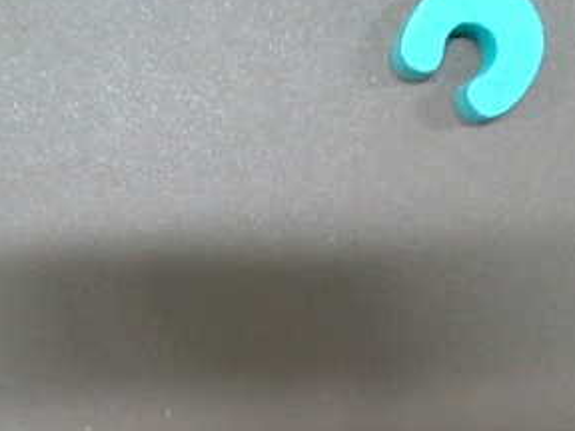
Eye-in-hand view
Operator: Can you tell how far point <92, 102> is from the camera? In centimetres, please. Reply in plain English.
Robot: Point <92, 102> lies at roughly 14.3 centimeters from the camera.
Operator: Could you estimate how far point <290, 302> is from the camera? In centimetres, please. Reply in plain English.
Robot: The depth of point <290, 302> is 14.7 centimeters.
Operator: Point <340, 230> from point <92, 102>, distance? In centimetres, please. Reply in plain English.
Robot: Straight-line distance, point <340, 230> to point <92, 102>: 5.1 centimeters.
Operator: Say the depth of point <192, 298>. In centimetres, please. Reply in plain English.
Robot: Relative to the camera, point <192, 298> sits at a depth of 14.5 centimeters.
Operator: what is distance of point <248, 62> to the camera
In centimetres, please. Reply in plain English.
Robot: The distance from the camera to point <248, 62> is 14.5 centimeters.
Operator: Find the distance between point <288, 296> and the camera. In centimetres, please. Reply in plain English.
Robot: From where the picture was taken, point <288, 296> is about 14.7 centimeters away.
Operator: Tell me if point <368, 254> is nearer to the camera than 30 centimeters.
Robot: Yes
